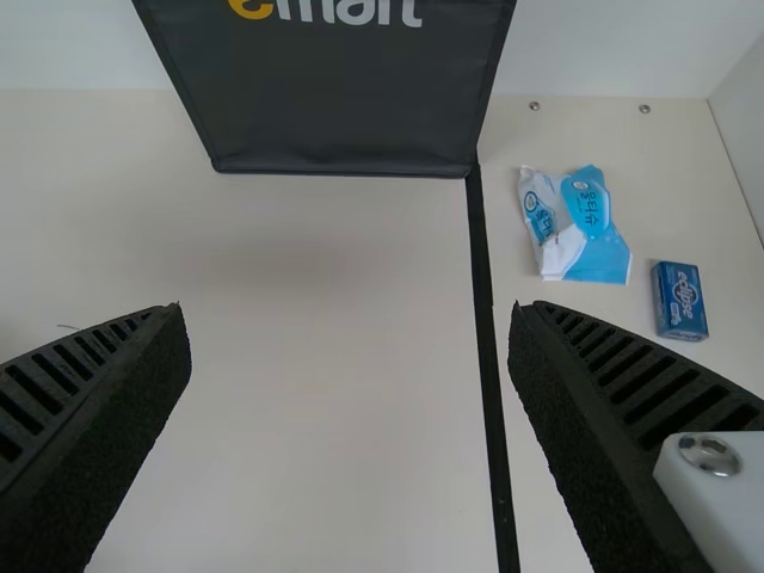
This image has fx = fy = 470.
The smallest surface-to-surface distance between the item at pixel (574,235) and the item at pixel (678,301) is 3.9 centimeters.
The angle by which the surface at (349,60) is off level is 88°.
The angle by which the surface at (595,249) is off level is 48°.
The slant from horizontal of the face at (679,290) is 1°.
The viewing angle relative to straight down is 25°.
